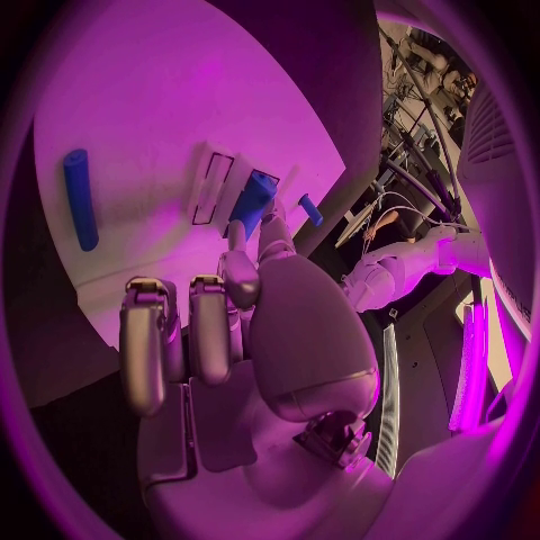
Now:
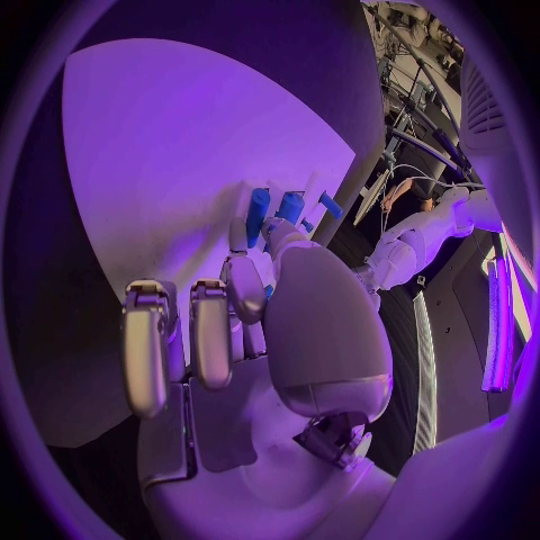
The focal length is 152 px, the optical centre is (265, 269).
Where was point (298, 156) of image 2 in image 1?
[280, 141]
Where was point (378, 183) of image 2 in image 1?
[364, 213]
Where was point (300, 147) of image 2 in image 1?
[284, 131]
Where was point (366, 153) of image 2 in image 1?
[356, 172]
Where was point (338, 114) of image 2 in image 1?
[332, 113]
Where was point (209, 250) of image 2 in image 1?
[163, 215]
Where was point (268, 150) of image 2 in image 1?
[244, 118]
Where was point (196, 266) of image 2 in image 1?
[146, 230]
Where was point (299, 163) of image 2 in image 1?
[281, 149]
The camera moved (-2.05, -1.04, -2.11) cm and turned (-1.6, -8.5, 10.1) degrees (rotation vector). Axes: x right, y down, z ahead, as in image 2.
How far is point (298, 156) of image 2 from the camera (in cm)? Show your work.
Match in image 1: (280, 141)
Lens distortion: too large to triangulate
Depth ≈ 14.6 cm
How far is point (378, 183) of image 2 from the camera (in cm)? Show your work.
Match in image 1: (364, 213)
Lens distortion: too large to triangulate
Depth ≈ 119.8 cm
